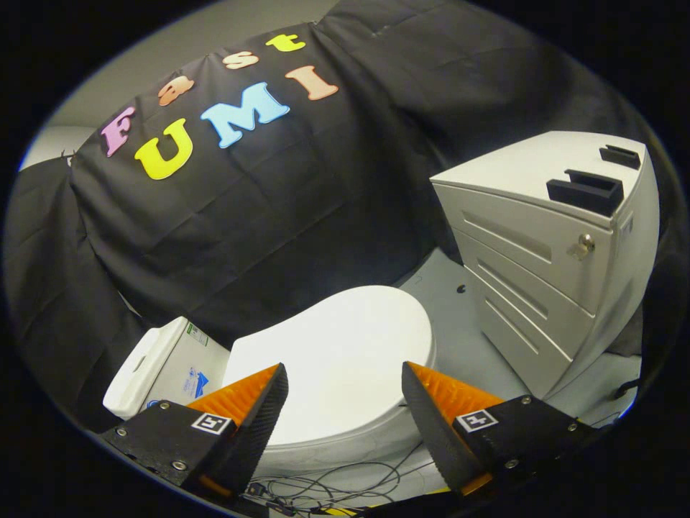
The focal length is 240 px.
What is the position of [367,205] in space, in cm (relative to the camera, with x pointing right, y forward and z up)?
(10.9, 111.4, 29.9)

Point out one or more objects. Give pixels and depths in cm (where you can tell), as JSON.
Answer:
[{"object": "pale drawer cabinet", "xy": [543, 273]}, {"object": "grey floor", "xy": [456, 337], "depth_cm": 71.2}, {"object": "tank", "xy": [158, 363]}, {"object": "toilet lid", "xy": [342, 345]}]

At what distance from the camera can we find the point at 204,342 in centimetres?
45.3

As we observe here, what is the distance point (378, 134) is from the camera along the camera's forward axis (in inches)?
41.56

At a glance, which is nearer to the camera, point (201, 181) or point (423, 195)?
point (201, 181)

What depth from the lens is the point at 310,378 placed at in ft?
1.03

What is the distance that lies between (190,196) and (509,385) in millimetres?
1457

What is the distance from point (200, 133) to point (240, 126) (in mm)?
207

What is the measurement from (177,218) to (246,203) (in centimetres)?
35.5

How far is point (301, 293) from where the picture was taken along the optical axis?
1.12 meters

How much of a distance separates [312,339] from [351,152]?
0.99 meters

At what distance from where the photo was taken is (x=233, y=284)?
101.7 cm

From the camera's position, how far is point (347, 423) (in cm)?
21.4

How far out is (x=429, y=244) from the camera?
131.7 centimetres

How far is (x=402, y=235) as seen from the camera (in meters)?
1.22

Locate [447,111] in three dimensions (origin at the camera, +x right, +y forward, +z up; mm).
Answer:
(415, 720, 709)

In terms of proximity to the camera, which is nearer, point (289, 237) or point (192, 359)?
point (192, 359)

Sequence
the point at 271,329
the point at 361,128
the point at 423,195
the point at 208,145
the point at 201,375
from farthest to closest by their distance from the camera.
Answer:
the point at 423,195
the point at 361,128
the point at 208,145
the point at 271,329
the point at 201,375
